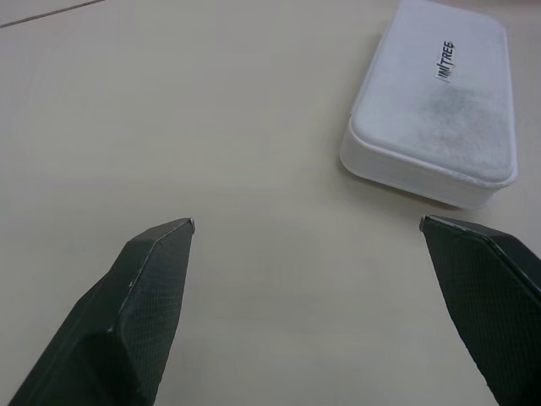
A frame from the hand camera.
Q: In the actual world, the point at (478,107) is how far from the point at (164,333) in cm? A rough figure will do.
A: 18 cm
Q: Distance of the point at (321,172) from the lens in cm? A rough figure will do.
A: 18 cm
Q: Does the point at (417,110) fall at a range of less than 40 cm from the camera? True or false?
A: true
Q: Can you tell how far the point at (439,185) is from the camera in cm? A rough figure will do.
A: 16 cm
Q: I'd like the distance from the camera to the point at (151,353). [cm] A rough figure will do.
A: 7 cm
